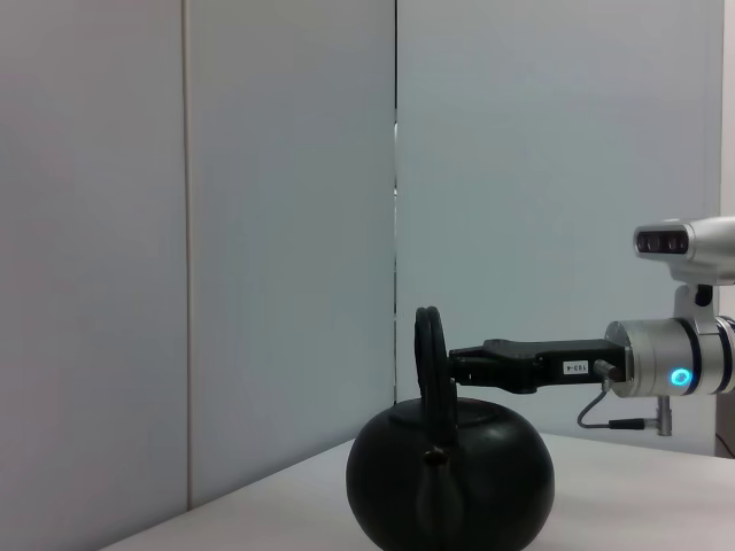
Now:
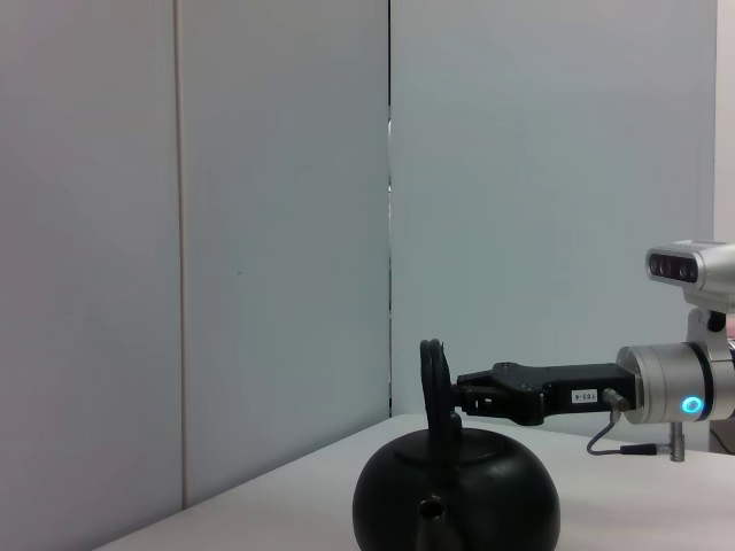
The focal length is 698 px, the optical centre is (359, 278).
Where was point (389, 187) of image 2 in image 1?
[395, 190]
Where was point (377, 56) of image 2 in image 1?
[382, 59]
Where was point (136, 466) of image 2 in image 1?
[141, 467]
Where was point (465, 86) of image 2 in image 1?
[470, 89]
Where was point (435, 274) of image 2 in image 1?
[440, 277]
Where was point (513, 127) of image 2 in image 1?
[518, 130]
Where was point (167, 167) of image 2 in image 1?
[172, 168]
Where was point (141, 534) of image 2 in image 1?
[146, 534]
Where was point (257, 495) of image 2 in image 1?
[262, 496]
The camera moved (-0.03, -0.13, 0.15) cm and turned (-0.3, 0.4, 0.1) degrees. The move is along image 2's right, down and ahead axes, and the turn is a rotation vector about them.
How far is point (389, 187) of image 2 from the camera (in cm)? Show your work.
Same point in image 1: (395, 190)
Lens distortion: small
Without the rotation = (395, 190) rotated by (0.3, -0.4, -0.1) degrees = (390, 186)
Parallax in x = 390 - 389 = 1 px, too small to triangulate
Depth ≈ 96.8 cm
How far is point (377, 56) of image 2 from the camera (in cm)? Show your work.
Same point in image 1: (382, 59)
Lens distortion: small
Without the rotation = (382, 59) rotated by (0.3, -0.4, -0.1) degrees = (377, 55)
Parallax in y = 55 - 56 = -1 px, too small to triangulate
Depth ≈ 93.1 cm
